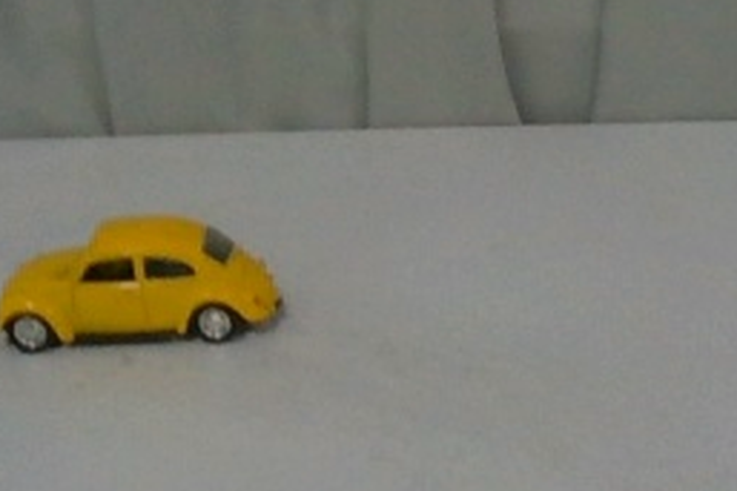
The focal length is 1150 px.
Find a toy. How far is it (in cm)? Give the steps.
Position in the image: (156, 277)
Endpoints: (5, 288), (271, 276)
Apparent span = √((271 − 5)² + (288 − 276)²) = 266 px
Physical span ≈ 11.5 cm
Distance from the camera = focal length × physical span ÷ apparent span = 1150 × 11.5 ÷ 266 = 49.7 cm
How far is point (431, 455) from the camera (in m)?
0.443
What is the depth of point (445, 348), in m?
0.507
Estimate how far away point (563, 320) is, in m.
0.527
